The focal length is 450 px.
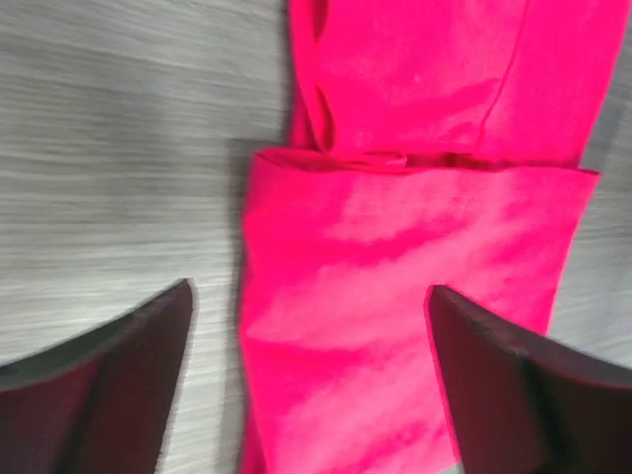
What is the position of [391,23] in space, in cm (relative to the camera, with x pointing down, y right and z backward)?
(-9.2, 3.3, -19.0)

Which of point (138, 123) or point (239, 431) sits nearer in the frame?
point (138, 123)

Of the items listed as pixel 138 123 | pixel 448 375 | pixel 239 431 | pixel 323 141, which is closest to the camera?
pixel 448 375

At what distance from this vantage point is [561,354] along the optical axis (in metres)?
0.08

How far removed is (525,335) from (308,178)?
10.9 cm

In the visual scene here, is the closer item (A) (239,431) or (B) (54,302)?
(B) (54,302)

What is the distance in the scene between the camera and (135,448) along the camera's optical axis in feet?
0.33

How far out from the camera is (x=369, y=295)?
225mm

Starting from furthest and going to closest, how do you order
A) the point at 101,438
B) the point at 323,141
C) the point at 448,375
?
the point at 323,141
the point at 448,375
the point at 101,438

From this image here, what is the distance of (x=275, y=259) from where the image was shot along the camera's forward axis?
19.5 cm

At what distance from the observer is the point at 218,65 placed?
16.9 centimetres

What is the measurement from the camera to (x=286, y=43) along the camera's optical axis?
179mm

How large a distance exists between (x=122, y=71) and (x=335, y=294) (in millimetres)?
130

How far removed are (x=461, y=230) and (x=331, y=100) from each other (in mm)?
105

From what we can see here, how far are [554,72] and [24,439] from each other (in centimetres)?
29.3

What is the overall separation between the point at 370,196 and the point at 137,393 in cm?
12.7

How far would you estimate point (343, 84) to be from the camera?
18.8cm

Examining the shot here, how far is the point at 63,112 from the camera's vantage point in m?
0.15

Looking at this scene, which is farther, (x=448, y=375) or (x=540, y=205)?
(x=540, y=205)

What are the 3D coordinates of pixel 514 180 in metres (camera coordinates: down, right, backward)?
(-0.032, 0.113, -0.249)

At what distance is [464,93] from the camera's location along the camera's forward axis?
0.23 m

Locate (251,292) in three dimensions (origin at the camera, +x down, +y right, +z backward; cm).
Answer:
(2.5, -2.8, -19.8)

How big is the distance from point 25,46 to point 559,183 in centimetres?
27.8
